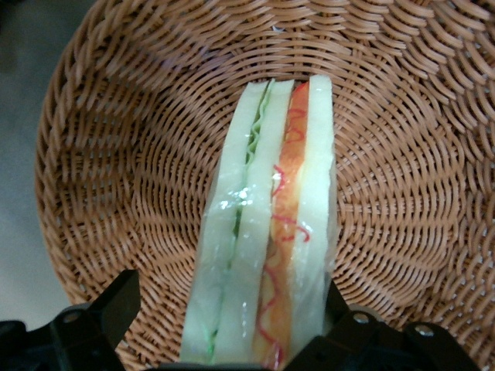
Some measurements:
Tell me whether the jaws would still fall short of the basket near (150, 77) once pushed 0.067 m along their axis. no
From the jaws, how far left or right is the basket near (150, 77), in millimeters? left: 47 mm
